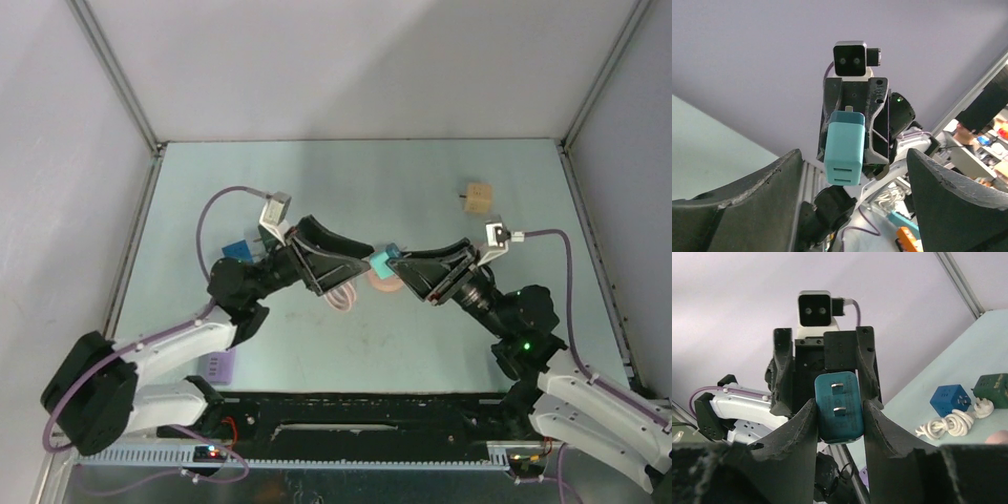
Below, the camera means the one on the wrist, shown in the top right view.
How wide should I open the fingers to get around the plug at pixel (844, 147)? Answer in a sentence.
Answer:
I'd estimate 2.6 cm.
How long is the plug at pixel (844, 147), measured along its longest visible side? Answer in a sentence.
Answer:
It measures roughly 5.6 cm.
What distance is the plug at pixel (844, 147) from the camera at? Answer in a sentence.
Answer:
The plug at pixel (844, 147) sits about 15.7 cm away.
